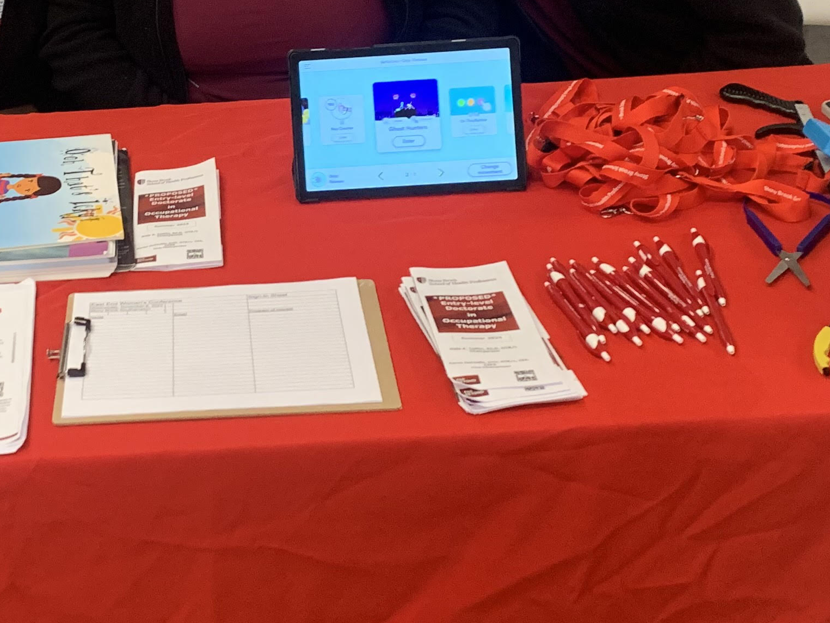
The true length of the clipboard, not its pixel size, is 0.31 metres.
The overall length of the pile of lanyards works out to 0.31 metres.
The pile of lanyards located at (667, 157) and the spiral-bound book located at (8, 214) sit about 0.68 metres from each other.
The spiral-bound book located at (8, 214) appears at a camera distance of 1.86 metres.
